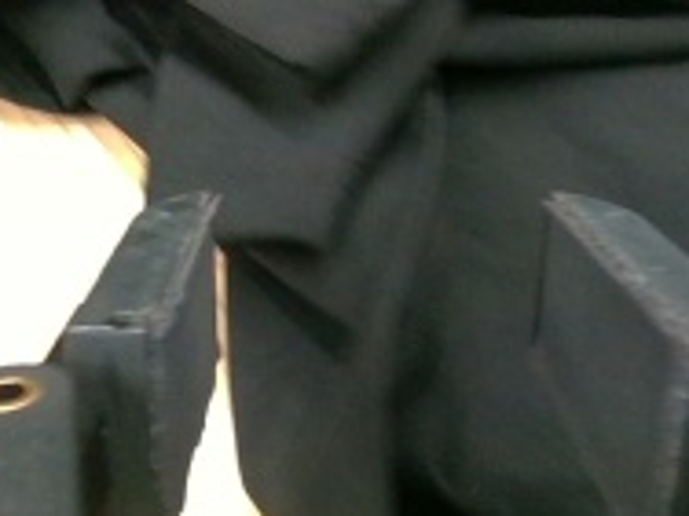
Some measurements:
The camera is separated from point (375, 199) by 16.5 cm.
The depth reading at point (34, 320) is 17.1 cm.
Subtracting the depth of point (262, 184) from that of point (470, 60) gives 3.4 cm.
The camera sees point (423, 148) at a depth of 17.8 cm.
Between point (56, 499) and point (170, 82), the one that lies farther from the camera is point (170, 82).
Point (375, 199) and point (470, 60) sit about 5.2 cm from each other.
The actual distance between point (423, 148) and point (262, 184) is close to 4.0 cm.
